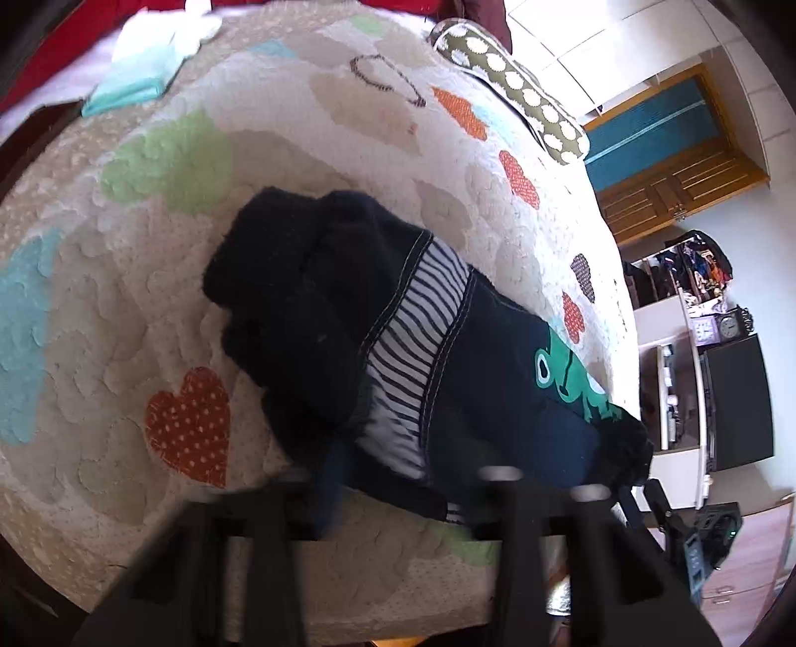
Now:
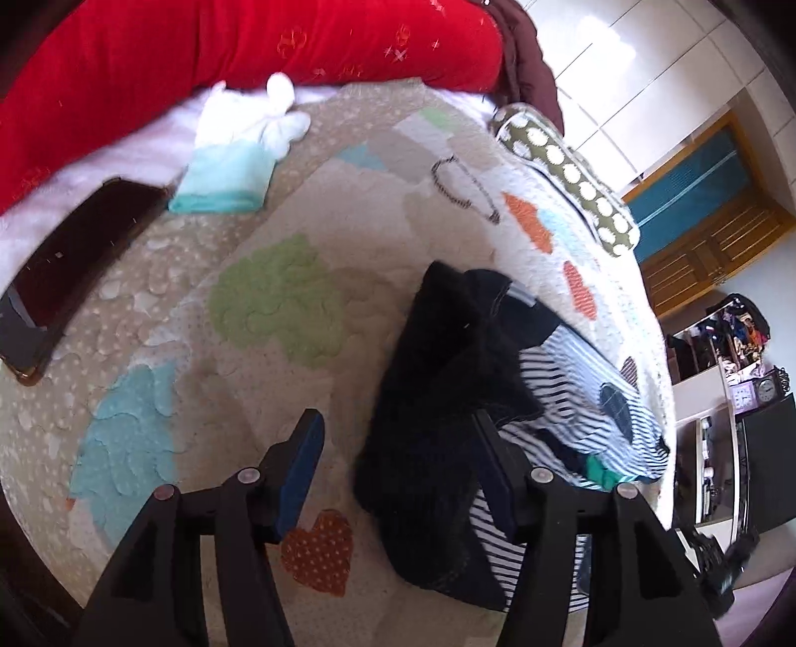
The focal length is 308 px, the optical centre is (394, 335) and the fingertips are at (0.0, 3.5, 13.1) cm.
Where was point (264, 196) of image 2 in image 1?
[167, 83]
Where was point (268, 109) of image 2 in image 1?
[182, 19]
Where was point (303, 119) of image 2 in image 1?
[215, 21]
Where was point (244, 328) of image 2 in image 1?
[130, 189]
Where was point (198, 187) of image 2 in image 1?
[108, 90]
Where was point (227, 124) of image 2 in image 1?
[142, 38]
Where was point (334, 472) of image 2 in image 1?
[207, 322]
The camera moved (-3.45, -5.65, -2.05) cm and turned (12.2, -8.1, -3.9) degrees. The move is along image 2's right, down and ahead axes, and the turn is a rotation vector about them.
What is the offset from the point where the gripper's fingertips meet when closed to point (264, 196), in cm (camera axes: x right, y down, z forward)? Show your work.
Match in image 1: (167, 83)
Lens distortion: too large to triangulate
Depth ≈ 18.6 cm
Right of the camera ≈ -9.2 cm
Down from the camera ≈ -9.7 cm
Offset = (right, down, depth) − fingertips = (-9.2, -9.7, 18.6) − (0.0, 3.5, 13.1) = (-9.2, -13.2, 5.5) cm
Between the fingers? no
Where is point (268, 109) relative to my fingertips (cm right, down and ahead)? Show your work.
Match in image 1: (182, 19)
Lens distortion: too large to triangulate
Depth ≈ 19.2 cm
Right of the camera ≈ -10.7 cm
Down from the camera ≈ -19.3 cm
Offset = (right, down, depth) − fingertips = (-10.7, -19.3, 19.2) − (0.0, 3.5, 13.1) = (-10.7, -22.8, 6.1) cm
Between the fingers? no
